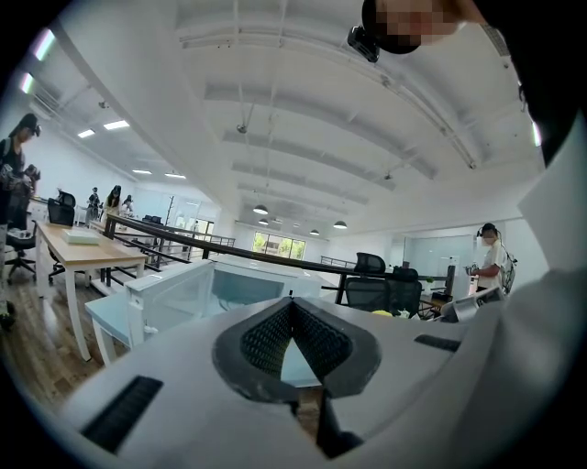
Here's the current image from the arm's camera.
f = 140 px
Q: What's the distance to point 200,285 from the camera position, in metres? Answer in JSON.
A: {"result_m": 0.40}
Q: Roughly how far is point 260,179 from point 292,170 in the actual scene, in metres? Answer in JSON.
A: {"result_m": 1.33}
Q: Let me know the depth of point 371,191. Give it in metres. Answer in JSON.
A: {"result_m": 4.55}
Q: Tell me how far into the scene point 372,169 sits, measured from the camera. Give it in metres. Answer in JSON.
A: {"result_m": 3.59}
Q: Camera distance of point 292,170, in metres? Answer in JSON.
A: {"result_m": 4.50}
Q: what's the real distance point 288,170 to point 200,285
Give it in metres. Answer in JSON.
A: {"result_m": 4.75}
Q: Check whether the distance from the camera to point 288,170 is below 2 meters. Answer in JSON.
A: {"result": false}
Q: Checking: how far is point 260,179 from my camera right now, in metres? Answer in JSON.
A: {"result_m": 5.00}
